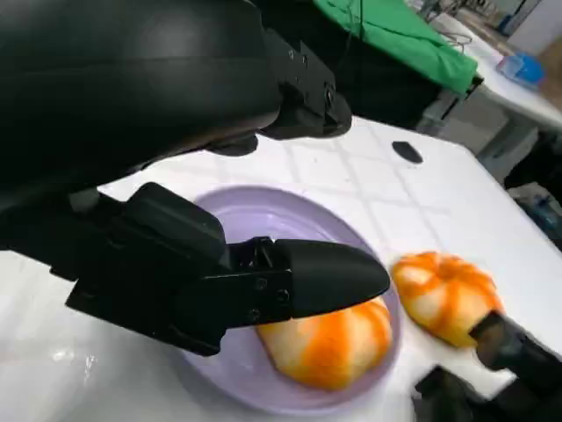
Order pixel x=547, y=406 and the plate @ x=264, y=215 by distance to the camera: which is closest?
Looks like pixel x=547, y=406.
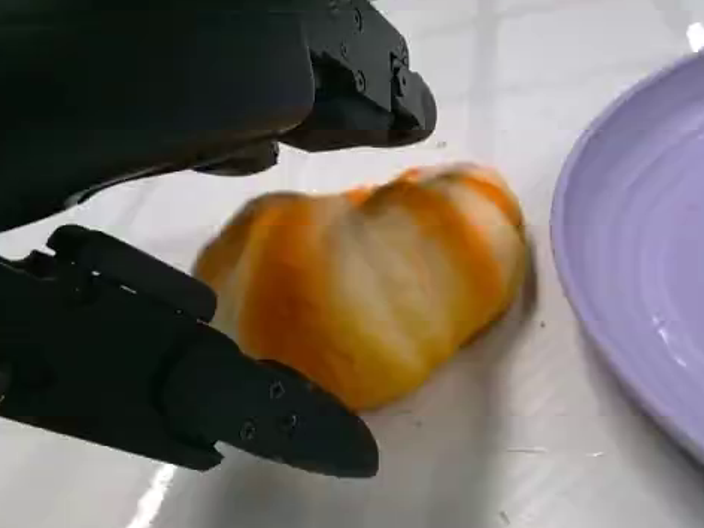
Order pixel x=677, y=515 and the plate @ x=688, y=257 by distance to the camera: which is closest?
Looks like pixel x=677, y=515.
